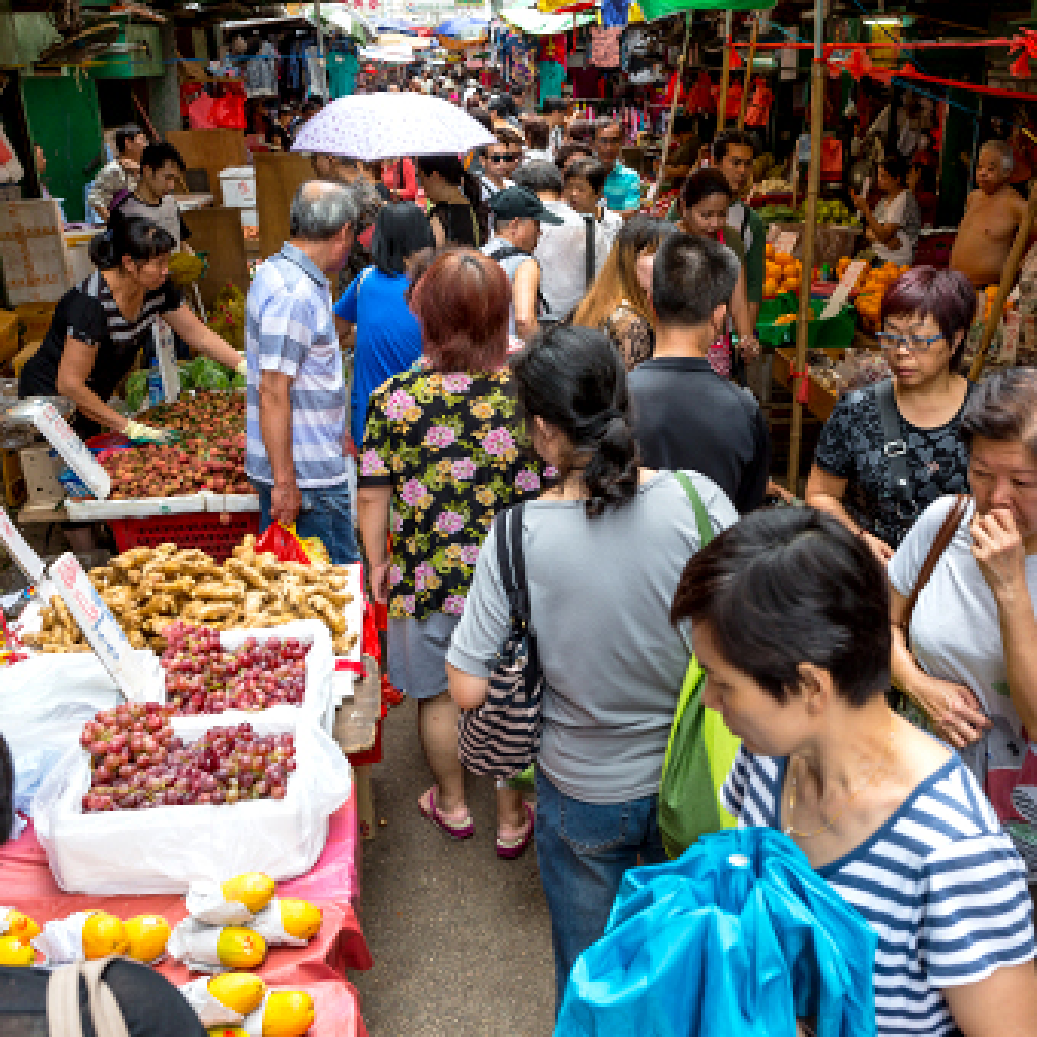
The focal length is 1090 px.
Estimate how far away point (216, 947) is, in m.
2.285
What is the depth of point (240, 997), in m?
2.107
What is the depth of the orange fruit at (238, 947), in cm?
226.4
